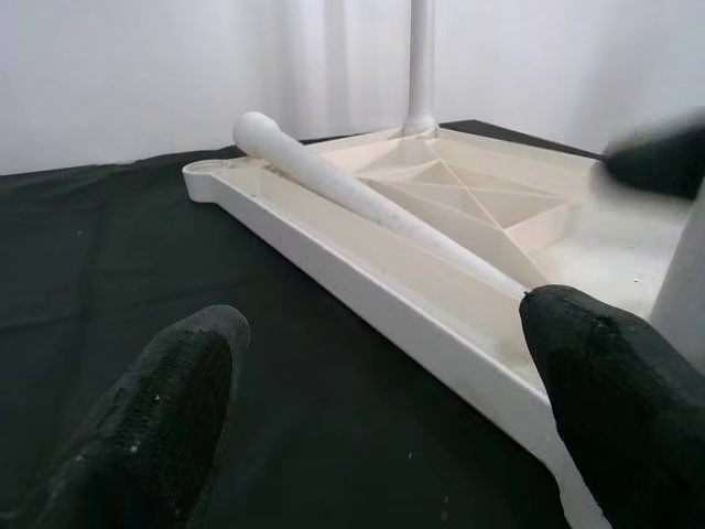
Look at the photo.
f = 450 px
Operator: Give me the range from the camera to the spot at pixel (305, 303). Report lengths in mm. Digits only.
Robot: 283
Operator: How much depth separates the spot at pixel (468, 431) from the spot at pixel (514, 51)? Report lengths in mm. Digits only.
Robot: 603
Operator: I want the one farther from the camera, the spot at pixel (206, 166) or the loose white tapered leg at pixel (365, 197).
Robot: spot at pixel (206, 166)
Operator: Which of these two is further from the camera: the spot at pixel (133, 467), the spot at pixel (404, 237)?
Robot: spot at pixel (404, 237)
